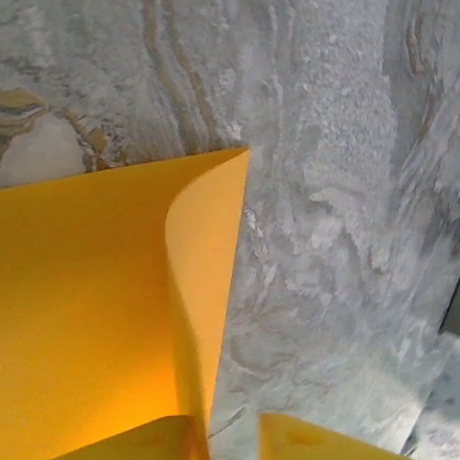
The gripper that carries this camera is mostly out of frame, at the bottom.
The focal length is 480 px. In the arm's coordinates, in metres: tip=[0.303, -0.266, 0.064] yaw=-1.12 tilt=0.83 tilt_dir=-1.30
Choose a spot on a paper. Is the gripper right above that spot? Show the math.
Paper: at (38, 319)
Spot straight below the gripper: (90, 334)
Offset right in the image ~ -0.010 m
Offset up in the image ~ 0.011 m
Image right, in the arm's axes = (cos(yaw), sin(yaw)) = (cos(-1.12), sin(-1.12)) = (0.436, -0.900)
Image up, in the arm's axes = (-sin(yaw), cos(yaw)) = (0.900, 0.436)
Move = offset right * image right + offset up * image up = -0.010 * (0.436, -0.900) + 0.011 * (0.900, 0.436) = (0.006, 0.014) m
Target = tip + move = (0.303, -0.266) + (0.006, 0.014) = (0.309, -0.252) m
Length of the move = sqrt(0.006**2 + 0.014**2) = 0.015 m
Lined up (within 0.02 m)? 0.015 < 0.02, so yes
